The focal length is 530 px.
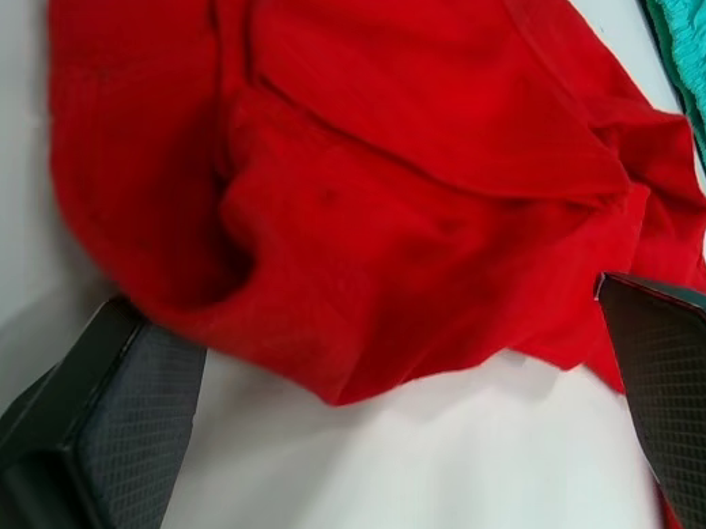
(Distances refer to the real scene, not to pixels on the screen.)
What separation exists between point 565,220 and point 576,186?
0.63 inches

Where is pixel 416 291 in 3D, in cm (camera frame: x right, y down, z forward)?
(1.4, 0.6, 11.5)

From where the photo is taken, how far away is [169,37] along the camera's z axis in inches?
3.75

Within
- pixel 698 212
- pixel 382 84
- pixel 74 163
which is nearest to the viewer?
pixel 74 163

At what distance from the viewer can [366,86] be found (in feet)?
0.42

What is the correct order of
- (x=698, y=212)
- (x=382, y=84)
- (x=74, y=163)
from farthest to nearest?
(x=698, y=212)
(x=382, y=84)
(x=74, y=163)

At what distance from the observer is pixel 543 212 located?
0.15 meters

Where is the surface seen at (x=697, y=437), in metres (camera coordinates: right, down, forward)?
(0.046, 0.023, 0.069)

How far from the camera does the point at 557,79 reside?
0.18 m

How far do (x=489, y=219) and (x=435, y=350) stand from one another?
4.9 centimetres

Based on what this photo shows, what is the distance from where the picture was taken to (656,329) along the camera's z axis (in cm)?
8.0

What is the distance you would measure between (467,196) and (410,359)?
58 millimetres

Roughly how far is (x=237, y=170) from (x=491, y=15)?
0.12m

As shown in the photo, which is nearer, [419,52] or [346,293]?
[346,293]

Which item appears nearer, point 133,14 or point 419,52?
point 133,14

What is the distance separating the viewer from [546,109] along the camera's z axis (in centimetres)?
17.3

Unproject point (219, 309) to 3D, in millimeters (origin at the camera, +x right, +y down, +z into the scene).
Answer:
(-18, 6, 74)

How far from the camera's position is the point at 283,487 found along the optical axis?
0.10 metres

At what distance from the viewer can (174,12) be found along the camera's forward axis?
3.86 inches

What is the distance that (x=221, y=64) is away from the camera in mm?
99

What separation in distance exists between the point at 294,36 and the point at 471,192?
2.36 inches

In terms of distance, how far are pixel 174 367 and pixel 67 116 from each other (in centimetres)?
4.2

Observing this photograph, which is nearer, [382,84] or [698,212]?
[382,84]
